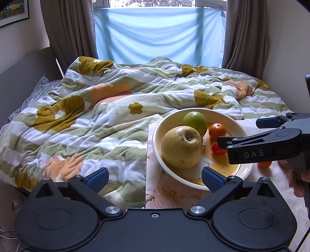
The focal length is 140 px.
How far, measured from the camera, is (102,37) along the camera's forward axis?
1107 millimetres

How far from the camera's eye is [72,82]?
766 millimetres

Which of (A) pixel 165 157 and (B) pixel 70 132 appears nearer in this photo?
(A) pixel 165 157

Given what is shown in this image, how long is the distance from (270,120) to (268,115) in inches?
23.26

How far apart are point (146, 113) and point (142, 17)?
3.460ft

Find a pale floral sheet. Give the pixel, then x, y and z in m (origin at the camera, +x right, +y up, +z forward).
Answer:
(169,196), at (0.021, -0.093, 0.210)

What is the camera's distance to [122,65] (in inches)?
45.29

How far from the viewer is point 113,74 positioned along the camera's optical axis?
760 millimetres

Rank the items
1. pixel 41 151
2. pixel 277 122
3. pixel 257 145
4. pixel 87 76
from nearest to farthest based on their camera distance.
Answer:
1. pixel 257 145
2. pixel 277 122
3. pixel 41 151
4. pixel 87 76

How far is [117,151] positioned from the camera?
49.1cm

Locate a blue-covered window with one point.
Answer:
(159, 35)

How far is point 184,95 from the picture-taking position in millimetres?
685

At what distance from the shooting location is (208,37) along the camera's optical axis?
1121 millimetres

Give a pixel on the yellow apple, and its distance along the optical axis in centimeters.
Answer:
(181, 147), 20.6 centimeters

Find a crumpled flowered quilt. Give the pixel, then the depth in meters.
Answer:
(97,116), 0.642 meters

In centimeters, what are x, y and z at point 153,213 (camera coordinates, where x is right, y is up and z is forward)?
(-0.1, -3.7, 6.2)

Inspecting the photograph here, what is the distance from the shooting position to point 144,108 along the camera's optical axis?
64.6 centimetres

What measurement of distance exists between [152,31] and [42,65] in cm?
104.9

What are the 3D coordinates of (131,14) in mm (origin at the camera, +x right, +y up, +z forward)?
(-213, 1119, 966)

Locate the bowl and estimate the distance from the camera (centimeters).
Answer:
(159, 155), 22.6 centimeters

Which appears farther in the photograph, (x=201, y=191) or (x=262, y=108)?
(x=262, y=108)

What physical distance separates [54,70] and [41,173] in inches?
42.19
